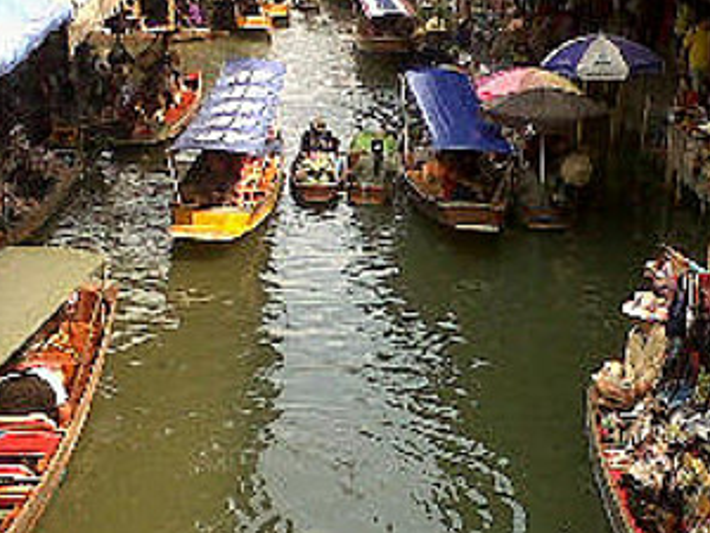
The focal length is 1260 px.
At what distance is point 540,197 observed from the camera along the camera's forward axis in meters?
20.2

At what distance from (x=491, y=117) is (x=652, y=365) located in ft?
27.4

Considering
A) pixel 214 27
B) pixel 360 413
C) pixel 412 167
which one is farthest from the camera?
pixel 214 27

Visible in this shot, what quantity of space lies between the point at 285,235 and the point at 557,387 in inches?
256

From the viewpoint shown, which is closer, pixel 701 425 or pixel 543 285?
pixel 701 425

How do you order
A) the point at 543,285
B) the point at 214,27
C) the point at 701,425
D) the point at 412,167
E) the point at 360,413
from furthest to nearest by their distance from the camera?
the point at 214,27 → the point at 412,167 → the point at 543,285 → the point at 360,413 → the point at 701,425

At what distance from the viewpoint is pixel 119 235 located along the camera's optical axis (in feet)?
63.9

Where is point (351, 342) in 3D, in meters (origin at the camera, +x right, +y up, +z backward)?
(-0.04, -0.96, -15.81)

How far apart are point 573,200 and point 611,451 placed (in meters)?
9.14

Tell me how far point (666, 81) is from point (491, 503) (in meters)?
17.9

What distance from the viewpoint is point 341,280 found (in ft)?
58.6

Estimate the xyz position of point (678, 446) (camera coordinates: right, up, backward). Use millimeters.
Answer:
(2807, -1561, -10703)

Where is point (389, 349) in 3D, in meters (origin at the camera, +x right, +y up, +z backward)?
(0.43, -1.03, -15.61)

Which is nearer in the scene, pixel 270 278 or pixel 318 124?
pixel 270 278

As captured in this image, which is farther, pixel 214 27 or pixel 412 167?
pixel 214 27

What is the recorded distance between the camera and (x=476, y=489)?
12209 mm

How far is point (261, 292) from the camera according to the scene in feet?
56.9

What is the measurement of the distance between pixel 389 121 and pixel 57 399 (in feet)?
53.7

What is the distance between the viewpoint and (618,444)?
37.8 feet

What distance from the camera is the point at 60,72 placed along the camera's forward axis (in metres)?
24.6

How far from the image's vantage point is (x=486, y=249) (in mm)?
18909

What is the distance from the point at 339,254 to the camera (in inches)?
744

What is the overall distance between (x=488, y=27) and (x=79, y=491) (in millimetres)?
22925
